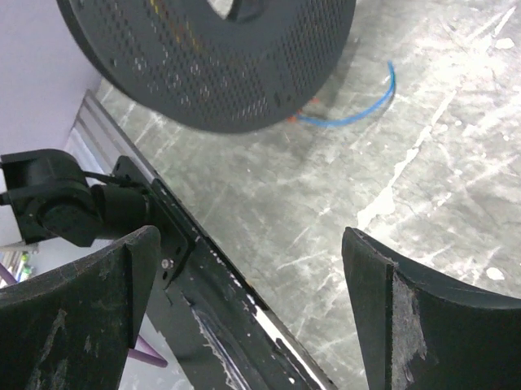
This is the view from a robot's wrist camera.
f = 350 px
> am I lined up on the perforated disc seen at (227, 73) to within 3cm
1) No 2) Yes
2) Yes
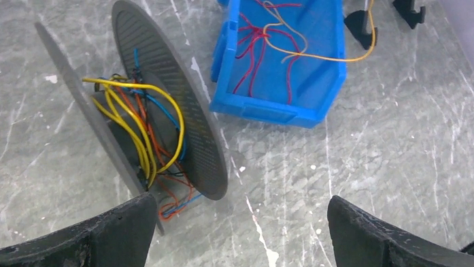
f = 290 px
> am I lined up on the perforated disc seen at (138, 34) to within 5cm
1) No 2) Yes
1) No
